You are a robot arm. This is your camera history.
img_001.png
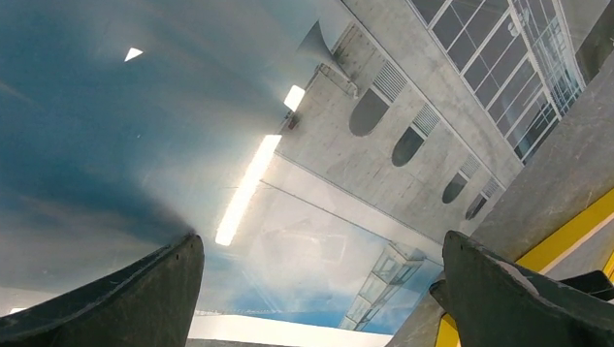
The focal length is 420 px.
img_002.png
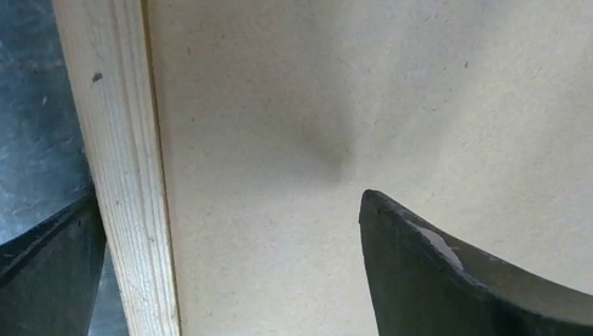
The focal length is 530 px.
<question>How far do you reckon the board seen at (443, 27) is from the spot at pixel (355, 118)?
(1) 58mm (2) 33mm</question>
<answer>(2) 33mm</answer>
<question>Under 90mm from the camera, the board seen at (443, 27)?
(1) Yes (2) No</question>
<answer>(2) No</answer>
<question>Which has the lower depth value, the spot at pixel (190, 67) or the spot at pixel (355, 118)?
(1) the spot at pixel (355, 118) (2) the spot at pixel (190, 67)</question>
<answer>(2) the spot at pixel (190, 67)</answer>
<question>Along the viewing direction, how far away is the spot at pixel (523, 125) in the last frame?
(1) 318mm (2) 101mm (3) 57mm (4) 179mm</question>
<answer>(4) 179mm</answer>
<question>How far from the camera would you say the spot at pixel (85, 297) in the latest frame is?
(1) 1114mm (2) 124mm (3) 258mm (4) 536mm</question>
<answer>(2) 124mm</answer>
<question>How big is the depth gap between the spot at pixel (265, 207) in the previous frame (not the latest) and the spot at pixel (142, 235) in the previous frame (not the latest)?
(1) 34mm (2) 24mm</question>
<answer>(2) 24mm</answer>
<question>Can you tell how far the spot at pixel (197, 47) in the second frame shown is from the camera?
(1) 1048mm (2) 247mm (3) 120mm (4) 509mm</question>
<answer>(3) 120mm</answer>
